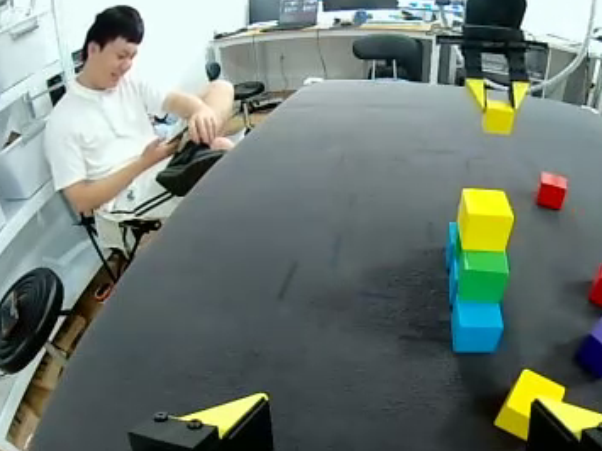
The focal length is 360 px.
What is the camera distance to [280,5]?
2440 millimetres

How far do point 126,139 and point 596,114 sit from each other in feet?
4.689

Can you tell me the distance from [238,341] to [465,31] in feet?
1.321

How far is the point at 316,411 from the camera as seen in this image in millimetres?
206

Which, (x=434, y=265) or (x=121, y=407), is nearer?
(x=121, y=407)

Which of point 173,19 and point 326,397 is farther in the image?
point 173,19

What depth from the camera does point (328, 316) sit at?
266 mm

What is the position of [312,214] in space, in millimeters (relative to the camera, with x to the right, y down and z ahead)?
(12, -11, 376)

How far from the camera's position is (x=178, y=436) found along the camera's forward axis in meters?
0.069

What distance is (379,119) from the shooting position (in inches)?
22.51

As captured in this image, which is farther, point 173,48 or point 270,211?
point 173,48

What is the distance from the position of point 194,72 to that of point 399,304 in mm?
2758

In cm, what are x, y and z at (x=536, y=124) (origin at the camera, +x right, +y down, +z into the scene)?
(40.6, -19.8, 52.3)

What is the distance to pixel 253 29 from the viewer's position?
267.8cm

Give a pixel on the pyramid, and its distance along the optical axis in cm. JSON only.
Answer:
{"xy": [479, 270], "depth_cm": 20.0}

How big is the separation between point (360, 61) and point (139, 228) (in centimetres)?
225.3

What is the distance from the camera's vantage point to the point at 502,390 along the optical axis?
0.188 meters

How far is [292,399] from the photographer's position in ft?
0.706
